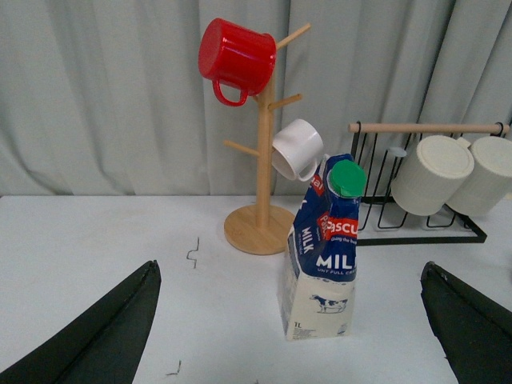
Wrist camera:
<question>Distance of the wooden mug tree from the lens, in cm?</question>
<answer>About 52.6 cm</answer>
<question>In a straight line, how far is the cup at (298,144) from the fingertips, in cm?</question>
<answer>About 37.8 cm</answer>
<question>The wooden mug tree sideways from the fingers: how far, in cm?</question>
<answer>Left 0.6 cm</answer>
